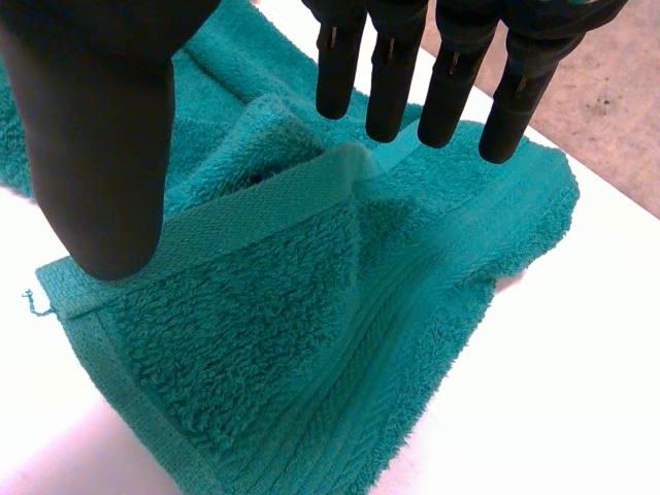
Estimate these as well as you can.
Need depth of point x=646, y=155 from the camera. No need to be exact. Tell me briefly. The distance from the camera to point x=646, y=155 is 21 inches.
Point x=646, y=155 to point x=620, y=128, how far? No need to be exact. Tell me briefly. distance from point x=646, y=155 to point x=620, y=128 is roughly 2 inches
Please report the distance between the lens and point x=556, y=143. No need to be exact. Tell me briefly. The estimated depth of point x=556, y=143 from the camera is 23 inches.
Where along the depth axis is point x=605, y=140, counting from the camera? No need to be exact. Tell me briefly. Point x=605, y=140 lies at roughly 22 inches from the camera.
What's the depth to point x=620, y=128? No need to be exact. Tell me briefly. The range from the camera to point x=620, y=128 is 21 inches.
From this vantage point, how far off is point x=616, y=174? No need to be exact. Tell me briefly. The distance from the camera to point x=616, y=174 is 22 inches.
What is the true 3D distance from point x=605, y=140 to point x=616, y=174? No need to be exact. Tell me briefly. Measured point to point, point x=605, y=140 and point x=616, y=174 are 2 inches apart.
